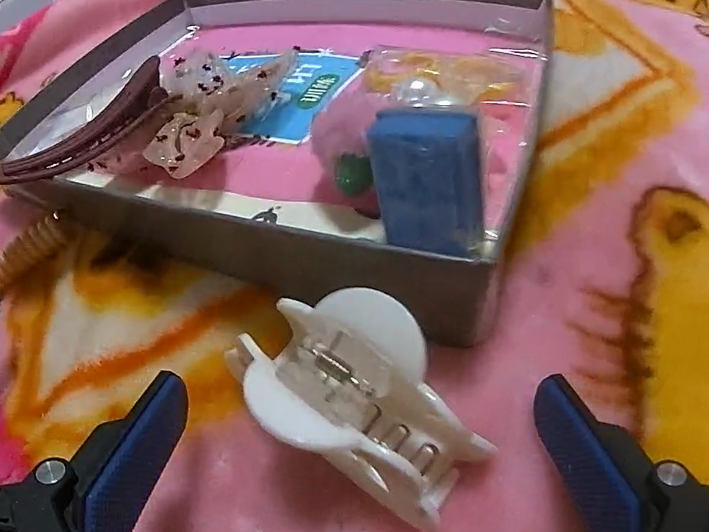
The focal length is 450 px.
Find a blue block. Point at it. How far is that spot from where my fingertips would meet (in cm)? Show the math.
Where the fingertips would meet: at (365, 380), depth ≈ 12.9 cm
Blue block: at (422, 151), depth ≈ 12.0 cm
Forward = object depth − fingertip depth = 12.0 − 12.9 = -0.9 cm
Right of the fingertips ≈ 1.6 cm
Down from the fingertips ≈ -6.6 cm
Straight-line distance = √(forward² + right² + down²) = √((-0.9)² + 1.6² + (-6.6)²) = 6.9 cm
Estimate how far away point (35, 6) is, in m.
0.856
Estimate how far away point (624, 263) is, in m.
0.138
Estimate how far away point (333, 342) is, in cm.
9.8
